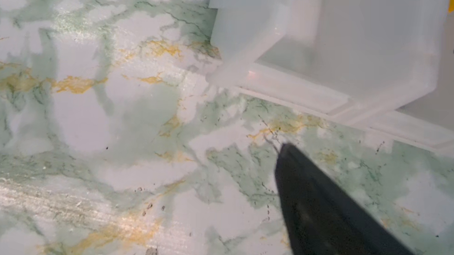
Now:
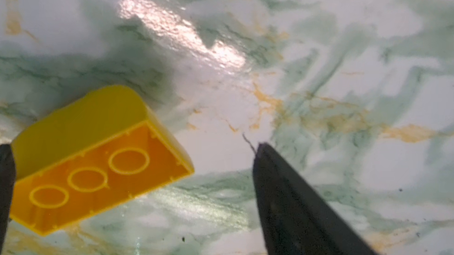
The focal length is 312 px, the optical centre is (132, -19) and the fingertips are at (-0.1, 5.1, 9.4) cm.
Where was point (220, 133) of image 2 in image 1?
out of view
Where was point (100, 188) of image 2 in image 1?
out of view
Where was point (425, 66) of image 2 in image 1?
[46, 27]
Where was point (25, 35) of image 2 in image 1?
out of view
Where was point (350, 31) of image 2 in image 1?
out of view
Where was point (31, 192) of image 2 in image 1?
out of view
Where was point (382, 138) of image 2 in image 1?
[55, 92]
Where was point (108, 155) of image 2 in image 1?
out of view
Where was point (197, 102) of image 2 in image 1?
out of view
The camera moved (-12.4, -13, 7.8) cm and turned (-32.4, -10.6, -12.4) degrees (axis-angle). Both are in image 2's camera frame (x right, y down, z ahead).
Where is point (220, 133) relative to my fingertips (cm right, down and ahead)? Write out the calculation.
Match in image 1: out of view, so can't triangulate
Depth ≈ 13.2 cm
Right of the camera ≈ 3.7 cm
Down from the camera ≈ 6.1 cm
From the fingertips = (right, down, depth) - fingertips = (3.7, 6.1, 13.2) - (-0.1, 5.1, 9.4) = (3.8, 1.0, 3.8) cm
Between the fingers? no
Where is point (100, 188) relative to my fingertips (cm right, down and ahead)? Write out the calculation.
Match in image 1: out of view, so can't triangulate
Depth ≈ 10.3 cm
Right of the camera ≈ -1.1 cm
Down from the camera ≈ 6.4 cm
From the fingertips = (right, down, depth) - fingertips = (-1.1, 6.4, 10.3) - (-0.1, 5.1, 9.4) = (-1.0, 1.3, 0.9) cm
Between the fingers? maybe
